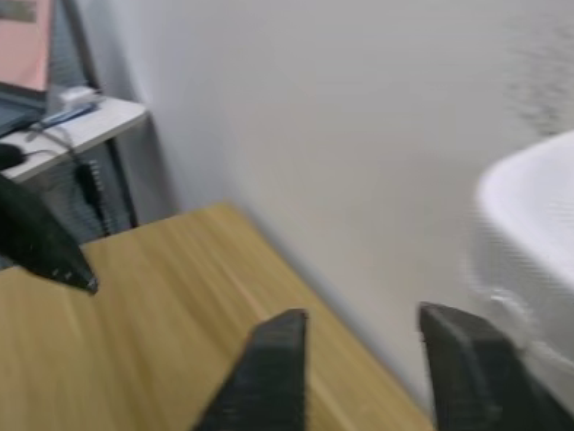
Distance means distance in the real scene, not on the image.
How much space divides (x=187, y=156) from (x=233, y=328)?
40.5cm

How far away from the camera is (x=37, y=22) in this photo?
39.16 inches

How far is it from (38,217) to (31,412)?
29.8cm

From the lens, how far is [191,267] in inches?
23.36

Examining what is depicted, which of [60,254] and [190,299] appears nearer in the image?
[60,254]

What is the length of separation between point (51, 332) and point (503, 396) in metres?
0.524

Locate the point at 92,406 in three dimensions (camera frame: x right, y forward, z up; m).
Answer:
(-0.153, 0.444, -0.151)

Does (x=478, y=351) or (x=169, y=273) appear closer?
(x=478, y=351)

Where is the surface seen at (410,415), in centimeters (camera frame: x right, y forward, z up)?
(9.2, 40.8, -14.9)

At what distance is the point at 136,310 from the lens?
543mm

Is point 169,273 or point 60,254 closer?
point 60,254

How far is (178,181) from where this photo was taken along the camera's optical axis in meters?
0.946

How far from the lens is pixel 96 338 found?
1.678 ft

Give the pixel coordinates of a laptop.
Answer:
(0, 45)

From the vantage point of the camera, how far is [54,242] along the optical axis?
0.211 meters

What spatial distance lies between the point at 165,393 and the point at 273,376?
40.1 centimetres

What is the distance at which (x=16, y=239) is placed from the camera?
218mm

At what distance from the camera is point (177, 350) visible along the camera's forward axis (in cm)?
49.1
